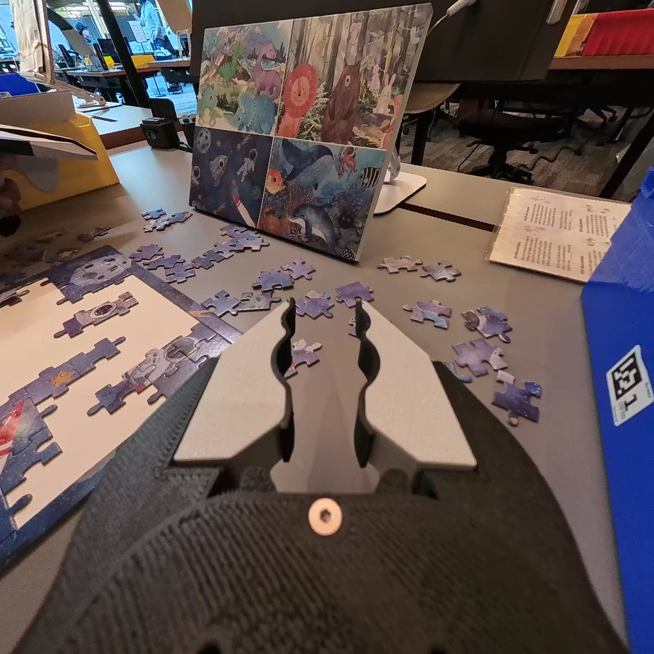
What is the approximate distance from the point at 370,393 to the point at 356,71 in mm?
334

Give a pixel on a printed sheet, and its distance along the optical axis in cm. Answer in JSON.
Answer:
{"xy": [555, 233], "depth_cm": 33.0}

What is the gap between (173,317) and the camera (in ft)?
0.87

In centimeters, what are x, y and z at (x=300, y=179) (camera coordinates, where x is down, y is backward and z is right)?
(-17.4, -32.4, -3.1)

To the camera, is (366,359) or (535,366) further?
(535,366)

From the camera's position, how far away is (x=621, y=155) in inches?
63.92

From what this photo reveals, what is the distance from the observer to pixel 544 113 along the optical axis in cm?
164.7

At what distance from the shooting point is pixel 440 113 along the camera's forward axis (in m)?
3.21

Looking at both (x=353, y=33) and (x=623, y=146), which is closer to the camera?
(x=353, y=33)

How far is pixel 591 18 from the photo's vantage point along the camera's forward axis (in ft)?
3.14

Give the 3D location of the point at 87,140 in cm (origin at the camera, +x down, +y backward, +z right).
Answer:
(-31.9, -46.9, -41.0)

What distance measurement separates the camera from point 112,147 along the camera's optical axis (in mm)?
737

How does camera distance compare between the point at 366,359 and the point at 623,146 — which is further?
the point at 623,146

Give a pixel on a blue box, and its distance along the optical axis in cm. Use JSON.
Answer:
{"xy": [623, 424], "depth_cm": 15.3}

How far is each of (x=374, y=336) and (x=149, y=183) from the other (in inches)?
24.48

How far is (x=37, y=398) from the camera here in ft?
0.69

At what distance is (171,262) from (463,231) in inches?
14.42

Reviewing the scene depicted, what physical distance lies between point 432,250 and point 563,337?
156 mm

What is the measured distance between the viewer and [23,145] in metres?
0.30
